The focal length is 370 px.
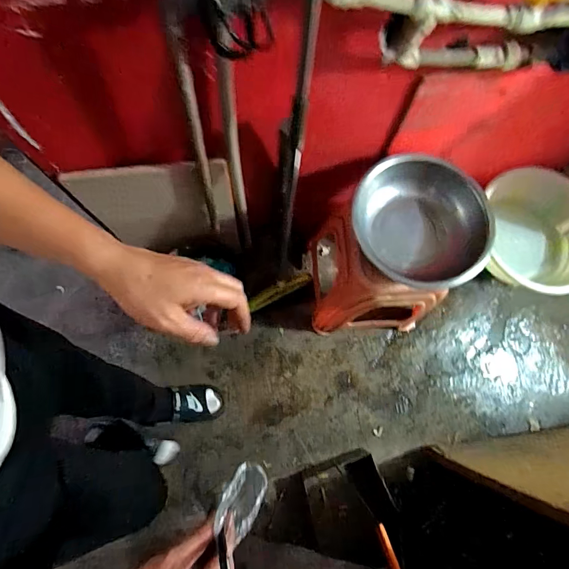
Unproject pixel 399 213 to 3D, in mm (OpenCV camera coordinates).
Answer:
(294, -181, 939)

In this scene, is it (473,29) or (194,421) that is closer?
(473,29)

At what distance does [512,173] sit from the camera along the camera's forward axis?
119.9 cm

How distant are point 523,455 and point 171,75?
1.265 metres

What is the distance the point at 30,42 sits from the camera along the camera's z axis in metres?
0.512

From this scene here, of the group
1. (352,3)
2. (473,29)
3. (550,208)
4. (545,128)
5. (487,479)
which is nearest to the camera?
(352,3)

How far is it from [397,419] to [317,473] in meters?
0.329

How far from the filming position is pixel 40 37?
19.96 inches

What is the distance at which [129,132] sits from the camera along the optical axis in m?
0.705

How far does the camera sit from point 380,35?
2.049 ft

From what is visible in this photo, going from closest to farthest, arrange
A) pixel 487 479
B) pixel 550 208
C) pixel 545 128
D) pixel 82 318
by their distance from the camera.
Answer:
pixel 487 479
pixel 545 128
pixel 550 208
pixel 82 318

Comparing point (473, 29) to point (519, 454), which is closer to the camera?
point (473, 29)

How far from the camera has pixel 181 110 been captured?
2.275 feet

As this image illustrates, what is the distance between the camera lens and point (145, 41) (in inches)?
21.40

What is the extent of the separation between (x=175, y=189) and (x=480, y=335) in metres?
1.175

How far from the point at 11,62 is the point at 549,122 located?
1.143 m

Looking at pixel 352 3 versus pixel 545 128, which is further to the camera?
pixel 545 128

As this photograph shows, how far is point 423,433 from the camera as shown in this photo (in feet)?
4.062

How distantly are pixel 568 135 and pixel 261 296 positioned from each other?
978mm

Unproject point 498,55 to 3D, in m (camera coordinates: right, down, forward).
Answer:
(0.366, -0.393, 0.629)

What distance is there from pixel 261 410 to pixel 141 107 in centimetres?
98.5

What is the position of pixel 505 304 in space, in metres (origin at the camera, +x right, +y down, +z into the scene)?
(0.840, 0.077, 1.396)

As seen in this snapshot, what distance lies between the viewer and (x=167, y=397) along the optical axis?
1.167m
